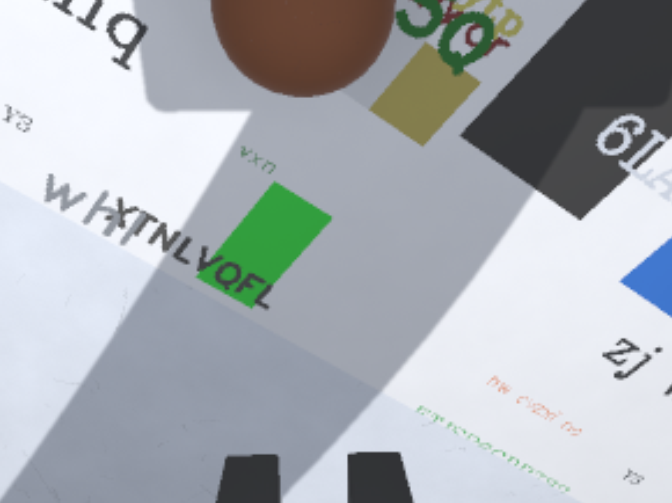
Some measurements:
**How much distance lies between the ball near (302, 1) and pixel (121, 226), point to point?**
172 mm

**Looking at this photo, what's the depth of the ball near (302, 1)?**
282 mm

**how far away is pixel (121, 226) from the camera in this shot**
410 mm

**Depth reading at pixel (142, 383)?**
471 mm

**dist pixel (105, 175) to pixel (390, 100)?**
134 mm

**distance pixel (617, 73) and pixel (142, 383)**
287 mm

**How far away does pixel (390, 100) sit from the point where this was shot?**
373 mm

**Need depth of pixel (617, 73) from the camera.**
367 mm

